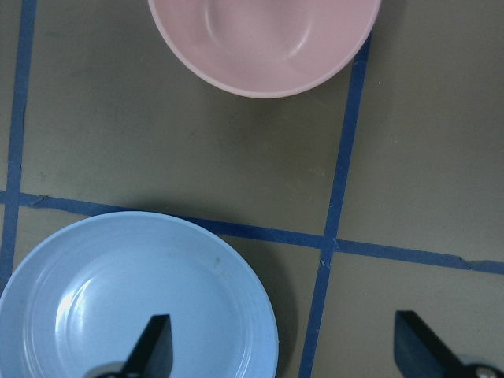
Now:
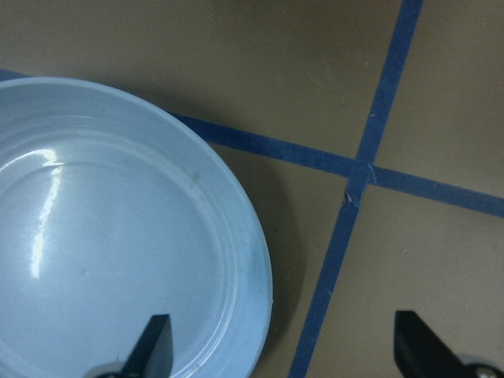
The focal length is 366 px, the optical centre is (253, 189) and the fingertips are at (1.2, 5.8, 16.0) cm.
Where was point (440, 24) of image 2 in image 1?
[368, 145]
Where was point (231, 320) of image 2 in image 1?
[251, 357]
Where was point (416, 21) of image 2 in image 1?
[352, 144]
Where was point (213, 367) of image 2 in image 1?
out of view
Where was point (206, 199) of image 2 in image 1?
[225, 274]
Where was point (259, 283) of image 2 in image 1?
[268, 329]
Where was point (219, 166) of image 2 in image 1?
[232, 253]
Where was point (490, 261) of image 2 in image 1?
[424, 295]
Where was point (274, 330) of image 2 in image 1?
[281, 362]
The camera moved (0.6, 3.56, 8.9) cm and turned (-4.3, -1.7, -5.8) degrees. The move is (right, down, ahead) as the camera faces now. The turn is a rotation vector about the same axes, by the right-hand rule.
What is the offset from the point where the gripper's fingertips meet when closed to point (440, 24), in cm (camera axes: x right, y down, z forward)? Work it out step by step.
In image 1: (368, 145)
Lens distortion: small
With the camera's turn undone = (368, 145) rotated by (4.3, 1.7, 5.8) degrees = (387, 129)
Shift in y = 129 - 24 = 105 px
Pixels from centre = 129 - 189 = -60 px
Depth = (focal length × move down - pixels from centre × move ahead) / shift = (366 × 3.56 - (-60) × 8.9) / 105 = (1302.96 - (-534)) / 105 = 1836.96 / 105 = 17.5 cm
Right of the camera = (x - centre x) × depth / focal length = (440 - 253) × 17.5 / 366 = 8.9 cm
Down from the camera = (y - centre y) × depth / focal length = (24 - 189) × 17.5 / 366 = -7.9 cm
From the fingertips = (right, down, depth) - fingertips = (8.9, -7.9, 17.5) - (1.2, 5.8, 16.0) = (7.7, -13.7, 1.5) cm
Between the fingers? no
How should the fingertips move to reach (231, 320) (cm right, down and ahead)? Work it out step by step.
In image 1: (251, 357)
Lens distortion: small, but the shift is too small to rely on once the turn is undone
Depth ≈ 19.5 cm
Right of the camera = (x - centre x) × depth / focal length = (231 - 253) × 19.5 / 366 = -1.2 cm
Down from the camera = (y - centre y) × depth / focal length = (320 - 189) × 19.5 / 366 = 7.0 cm
From the fingertips = (right, down, depth) - fingertips = (-1.2, 7.0, 19.5) - (1.2, 5.8, 16.0) = (-2.4, 1.2, 3.5) cm
Between the fingers? no
